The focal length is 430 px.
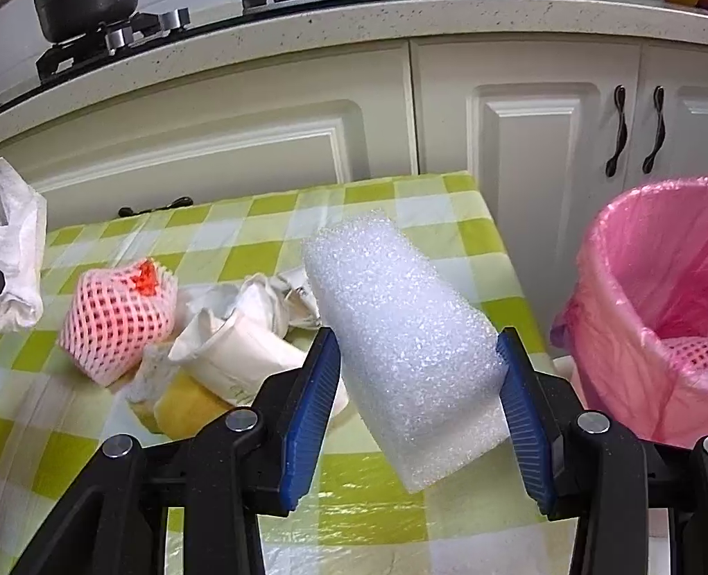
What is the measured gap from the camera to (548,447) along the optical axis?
0.072 metres

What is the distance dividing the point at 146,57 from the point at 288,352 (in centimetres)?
39.1

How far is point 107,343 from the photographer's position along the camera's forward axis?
28.8 centimetres

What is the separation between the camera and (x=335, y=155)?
0.499m

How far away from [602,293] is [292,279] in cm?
19.7

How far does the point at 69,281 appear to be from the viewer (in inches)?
16.95

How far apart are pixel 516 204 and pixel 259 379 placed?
1.451ft

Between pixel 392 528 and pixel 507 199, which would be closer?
pixel 392 528

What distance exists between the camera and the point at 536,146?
0.477m

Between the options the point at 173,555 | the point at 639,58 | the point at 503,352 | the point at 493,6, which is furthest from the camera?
the point at 639,58

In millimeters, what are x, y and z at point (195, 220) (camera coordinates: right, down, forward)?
(-193, -75, 487)

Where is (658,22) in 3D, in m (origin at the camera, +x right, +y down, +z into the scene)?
(0.343, -0.299, 0.326)

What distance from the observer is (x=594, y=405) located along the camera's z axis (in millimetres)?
232

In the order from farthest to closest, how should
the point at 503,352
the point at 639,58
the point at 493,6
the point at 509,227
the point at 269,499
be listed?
the point at 509,227 → the point at 639,58 → the point at 493,6 → the point at 503,352 → the point at 269,499

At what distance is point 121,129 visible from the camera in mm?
476

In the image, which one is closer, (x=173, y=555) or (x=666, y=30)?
(x=173, y=555)

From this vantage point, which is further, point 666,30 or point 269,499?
point 666,30

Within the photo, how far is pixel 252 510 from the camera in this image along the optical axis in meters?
0.070

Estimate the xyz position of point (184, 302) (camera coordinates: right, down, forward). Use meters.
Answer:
(-0.154, 0.016, 0.369)

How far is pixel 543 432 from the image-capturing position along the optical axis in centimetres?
7.6

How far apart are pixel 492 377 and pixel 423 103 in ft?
1.360

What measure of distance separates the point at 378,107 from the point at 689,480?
471 mm

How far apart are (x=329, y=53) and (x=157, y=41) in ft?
0.771
